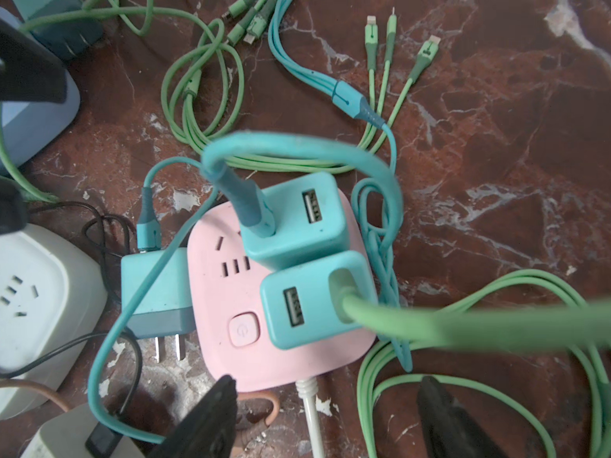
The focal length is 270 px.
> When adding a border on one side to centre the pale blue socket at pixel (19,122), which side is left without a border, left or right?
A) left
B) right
B
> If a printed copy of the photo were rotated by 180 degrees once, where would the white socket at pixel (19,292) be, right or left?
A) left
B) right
B
